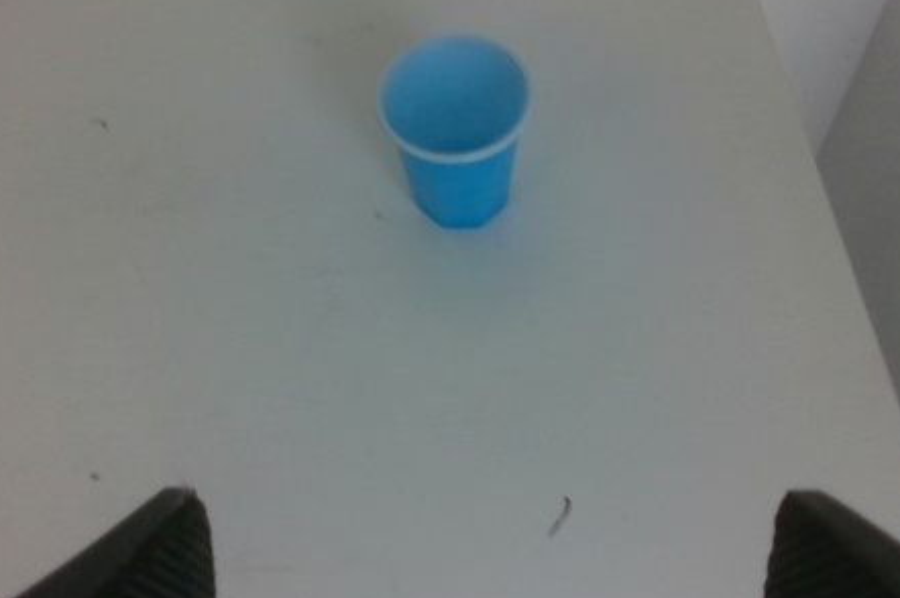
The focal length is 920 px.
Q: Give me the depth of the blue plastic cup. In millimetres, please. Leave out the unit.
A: 459
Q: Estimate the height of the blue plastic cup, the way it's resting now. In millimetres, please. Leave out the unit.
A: 78
